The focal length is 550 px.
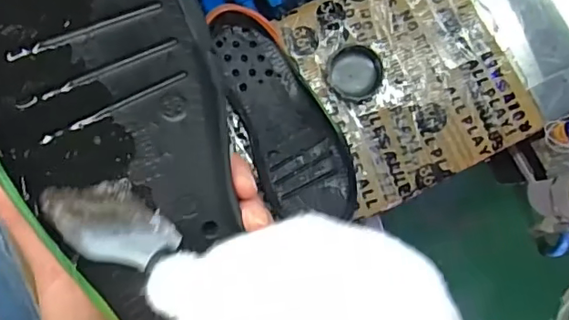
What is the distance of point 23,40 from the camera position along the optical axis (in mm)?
220

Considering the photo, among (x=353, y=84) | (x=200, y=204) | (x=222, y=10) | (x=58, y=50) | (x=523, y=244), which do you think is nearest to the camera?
(x=58, y=50)

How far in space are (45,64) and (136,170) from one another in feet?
0.195

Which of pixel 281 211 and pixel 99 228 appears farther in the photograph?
pixel 281 211

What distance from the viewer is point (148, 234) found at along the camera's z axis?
0.244m

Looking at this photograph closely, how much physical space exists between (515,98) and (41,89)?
1.740ft

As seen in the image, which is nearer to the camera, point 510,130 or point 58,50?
point 58,50

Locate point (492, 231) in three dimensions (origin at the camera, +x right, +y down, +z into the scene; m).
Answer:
(0.508, 0.171, 1.336)

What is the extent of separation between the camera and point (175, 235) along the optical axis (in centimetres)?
24.9

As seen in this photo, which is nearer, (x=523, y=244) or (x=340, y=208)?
(x=340, y=208)

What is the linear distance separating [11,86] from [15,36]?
21mm

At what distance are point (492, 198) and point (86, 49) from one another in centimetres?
125.0

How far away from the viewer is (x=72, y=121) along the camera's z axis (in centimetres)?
23.8

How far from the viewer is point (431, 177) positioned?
60.2cm

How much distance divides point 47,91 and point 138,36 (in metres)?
0.045

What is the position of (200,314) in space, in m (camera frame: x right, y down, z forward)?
(-0.031, 0.058, 0.212)

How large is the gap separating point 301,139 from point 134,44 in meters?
0.358

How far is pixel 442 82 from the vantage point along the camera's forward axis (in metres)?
0.610

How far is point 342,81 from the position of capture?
600 mm

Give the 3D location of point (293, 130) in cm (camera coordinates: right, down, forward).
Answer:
(1.0, -3.1, 57.8)

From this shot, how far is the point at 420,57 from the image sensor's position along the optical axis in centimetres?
61.0

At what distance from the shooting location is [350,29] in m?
0.608

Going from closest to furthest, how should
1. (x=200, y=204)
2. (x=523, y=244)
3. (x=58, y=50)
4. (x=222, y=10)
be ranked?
(x=58, y=50), (x=200, y=204), (x=222, y=10), (x=523, y=244)
